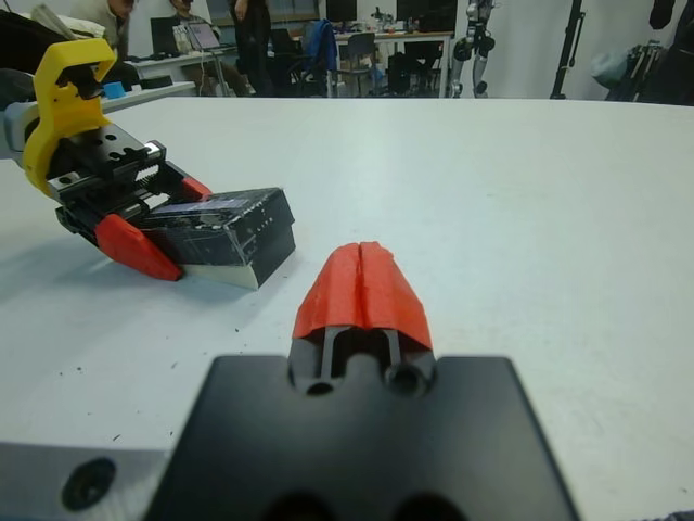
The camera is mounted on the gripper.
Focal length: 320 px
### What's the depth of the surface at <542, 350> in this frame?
The surface at <542, 350> sits about 14.7 cm away.

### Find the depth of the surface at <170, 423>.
It's about 12.9 cm away.

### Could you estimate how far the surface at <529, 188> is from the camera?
I'd say 28.4 cm.

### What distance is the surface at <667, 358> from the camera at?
14.0 cm or so.

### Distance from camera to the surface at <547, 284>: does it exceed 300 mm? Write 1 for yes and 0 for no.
0

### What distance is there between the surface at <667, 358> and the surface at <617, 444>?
Straight line: 5.7 cm.

